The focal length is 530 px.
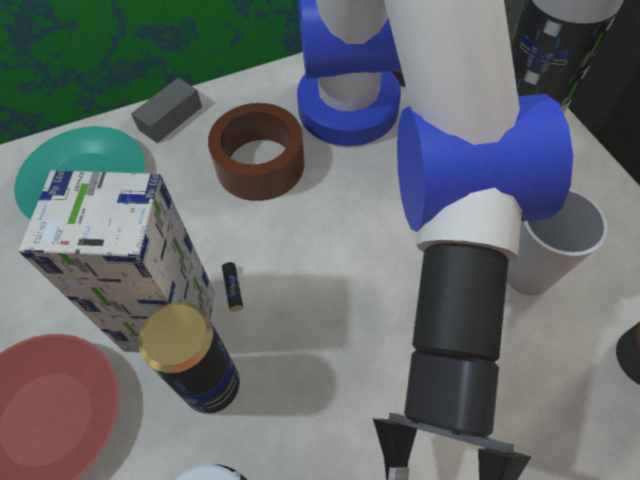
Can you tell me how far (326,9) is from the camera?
19.17 inches

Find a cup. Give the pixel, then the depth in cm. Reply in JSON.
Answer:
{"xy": [558, 233], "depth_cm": 50.8}

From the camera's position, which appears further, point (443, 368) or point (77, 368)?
point (77, 368)

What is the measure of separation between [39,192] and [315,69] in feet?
1.118

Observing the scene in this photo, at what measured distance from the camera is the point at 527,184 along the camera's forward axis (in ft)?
1.200

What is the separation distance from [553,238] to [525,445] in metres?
0.196

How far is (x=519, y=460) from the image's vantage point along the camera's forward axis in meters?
0.327

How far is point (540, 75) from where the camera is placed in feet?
1.844

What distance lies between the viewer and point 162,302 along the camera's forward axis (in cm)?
39.7

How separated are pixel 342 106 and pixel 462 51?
0.289 metres

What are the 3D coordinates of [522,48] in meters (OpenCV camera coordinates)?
(0.214, -0.203, 0.558)

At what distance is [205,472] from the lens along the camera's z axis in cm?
33.6

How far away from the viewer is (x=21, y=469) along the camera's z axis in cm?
45.1

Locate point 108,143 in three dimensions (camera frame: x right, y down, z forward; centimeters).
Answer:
(-25.3, -11.5, 63.0)

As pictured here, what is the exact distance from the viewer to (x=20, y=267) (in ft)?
1.832

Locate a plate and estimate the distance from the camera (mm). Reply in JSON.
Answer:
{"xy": [54, 407], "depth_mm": 479}

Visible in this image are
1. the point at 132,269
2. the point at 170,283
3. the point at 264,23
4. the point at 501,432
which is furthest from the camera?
the point at 264,23

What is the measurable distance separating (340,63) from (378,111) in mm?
93

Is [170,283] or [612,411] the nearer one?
[170,283]
